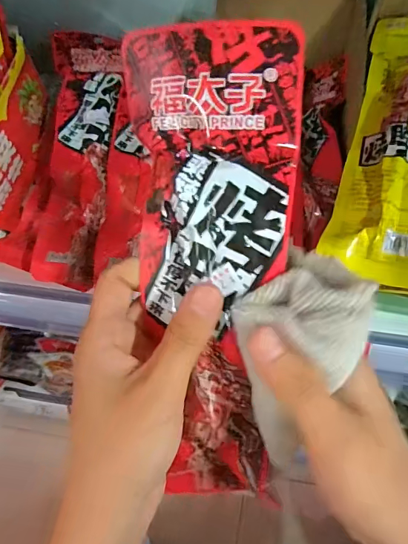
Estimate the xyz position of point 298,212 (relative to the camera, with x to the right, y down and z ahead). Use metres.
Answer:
(0.077, -0.048, 0.343)

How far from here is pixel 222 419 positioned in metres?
0.216

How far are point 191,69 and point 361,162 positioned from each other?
180 mm

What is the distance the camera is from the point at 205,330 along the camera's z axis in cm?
18.8

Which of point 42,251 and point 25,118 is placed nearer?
point 42,251

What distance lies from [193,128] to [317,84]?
0.279 meters

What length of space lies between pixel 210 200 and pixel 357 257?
0.130 meters

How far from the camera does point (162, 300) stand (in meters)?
0.209

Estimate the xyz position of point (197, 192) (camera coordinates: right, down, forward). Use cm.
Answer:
(-0.3, -3.4, 18.3)

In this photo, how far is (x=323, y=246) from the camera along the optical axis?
0.272 meters

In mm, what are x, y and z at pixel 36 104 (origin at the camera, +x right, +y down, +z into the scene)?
(-144, -145, 366)

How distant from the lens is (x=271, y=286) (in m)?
0.185

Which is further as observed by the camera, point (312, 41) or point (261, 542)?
point (261, 542)

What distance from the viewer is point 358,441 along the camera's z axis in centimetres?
16.4

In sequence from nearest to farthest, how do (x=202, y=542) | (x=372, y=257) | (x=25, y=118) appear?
(x=372, y=257), (x=25, y=118), (x=202, y=542)

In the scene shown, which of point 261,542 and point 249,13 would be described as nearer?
point 249,13

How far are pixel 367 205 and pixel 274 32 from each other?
15.4 centimetres

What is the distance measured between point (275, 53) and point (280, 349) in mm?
117

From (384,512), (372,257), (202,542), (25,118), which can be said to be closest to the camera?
(384,512)

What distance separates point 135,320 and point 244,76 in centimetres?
12.5

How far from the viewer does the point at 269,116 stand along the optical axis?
16.6 cm

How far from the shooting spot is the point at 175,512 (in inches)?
28.83

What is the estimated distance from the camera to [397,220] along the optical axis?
27.2 cm
